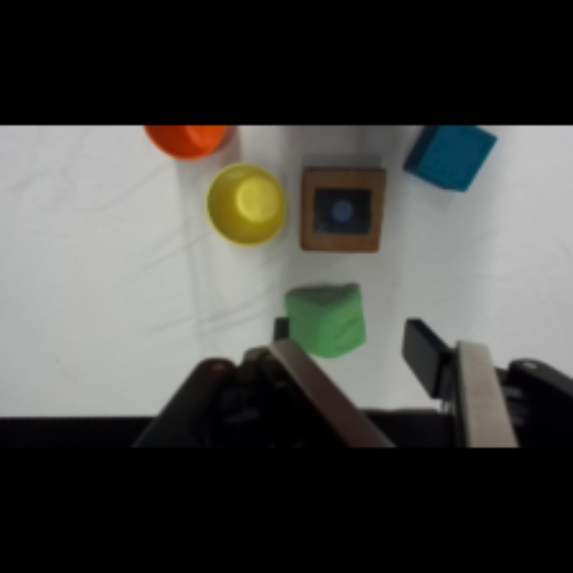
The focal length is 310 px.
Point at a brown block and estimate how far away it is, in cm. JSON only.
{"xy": [313, 180], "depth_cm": 32.4}
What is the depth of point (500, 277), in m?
0.391
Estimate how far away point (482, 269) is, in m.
0.388
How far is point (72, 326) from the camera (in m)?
0.440
